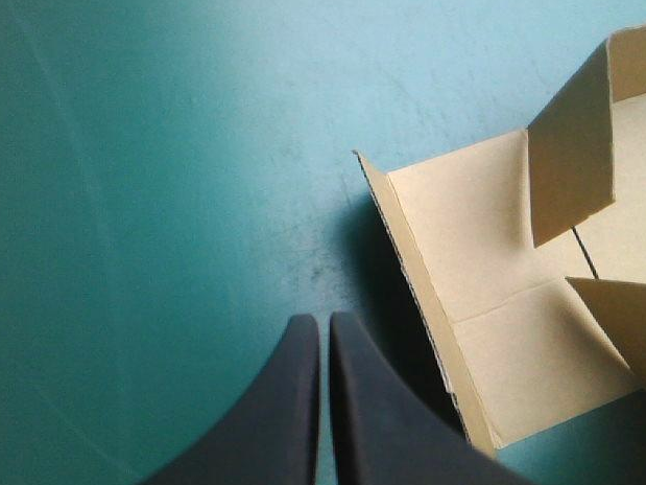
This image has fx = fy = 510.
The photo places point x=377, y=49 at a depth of 13.7 inches.
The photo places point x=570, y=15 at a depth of 14.1 inches.
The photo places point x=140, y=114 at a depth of 13.1 inches.
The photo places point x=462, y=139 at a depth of 13.3 inches.
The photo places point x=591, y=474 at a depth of 11.8 inches.
